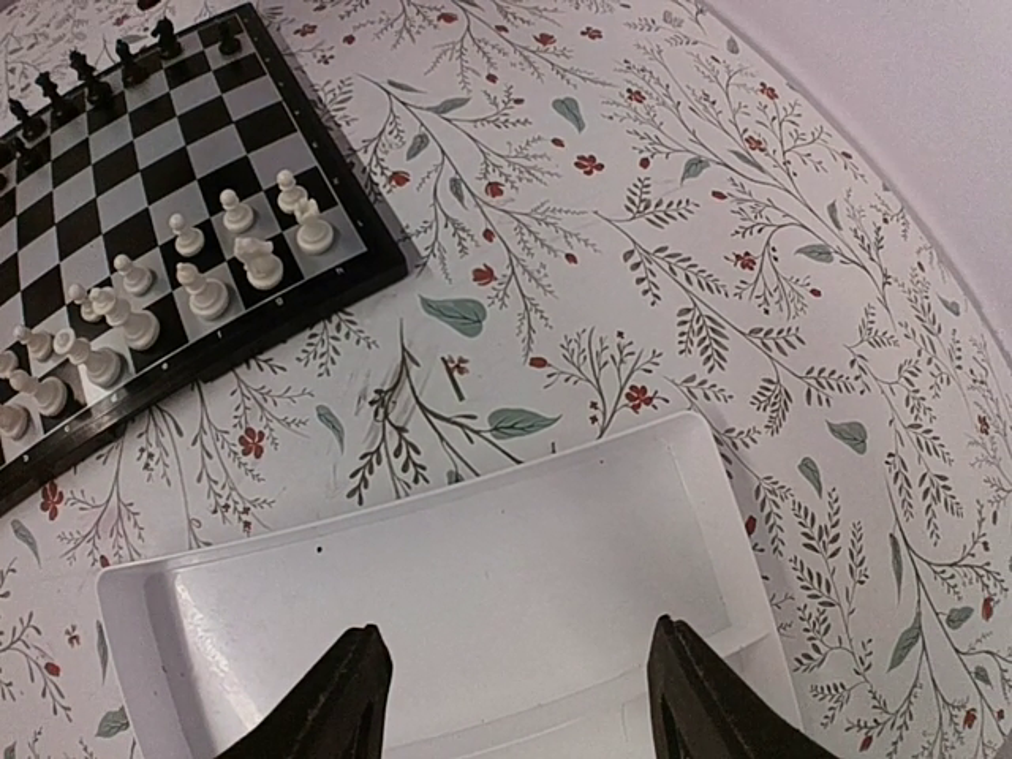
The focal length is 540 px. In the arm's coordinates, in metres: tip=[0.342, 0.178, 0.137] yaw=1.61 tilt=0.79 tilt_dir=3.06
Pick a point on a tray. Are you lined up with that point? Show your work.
Tray: at (475, 585)
Where the gripper would land, going straight down: (477, 602)
Offset right in the image ≈ -0.001 m
Offset up in the image ≈ 0.007 m
Image right, in the arm's axes = (cos(yaw), sin(yaw)) = (cos(1.61), sin(1.61)) = (-0.039, 0.999)
Image up, in the arm's axes = (-sin(yaw), cos(yaw)) = (-0.999, -0.039)
Move = offset right × image right + offset up × image up = -0.001 × (-0.039, 0.999) + 0.007 × (-0.999, -0.039) = (-0.007, -0.001) m
Target = tip + move = (0.342, 0.178) + (-0.007, -0.001) = (0.335, 0.177) m
Distance to move = √((-0.007)² + (-0.001)²) = 0.007 m
Lined up (within 0.02 m)? 0.007 < 0.02, so yes
